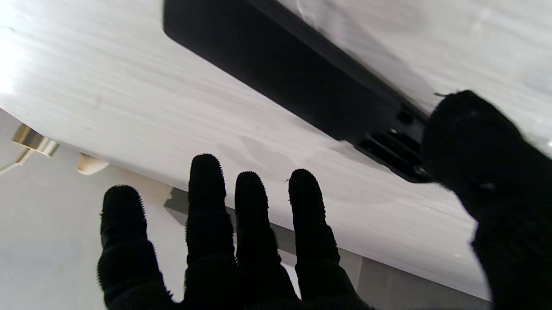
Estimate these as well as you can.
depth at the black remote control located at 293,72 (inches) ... 4.3
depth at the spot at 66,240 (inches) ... 15.5
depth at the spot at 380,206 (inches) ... 8.8
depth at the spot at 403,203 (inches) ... 7.9
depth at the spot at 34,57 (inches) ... 7.1
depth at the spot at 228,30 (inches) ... 3.9
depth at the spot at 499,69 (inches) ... 3.2
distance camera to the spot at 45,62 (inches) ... 7.2
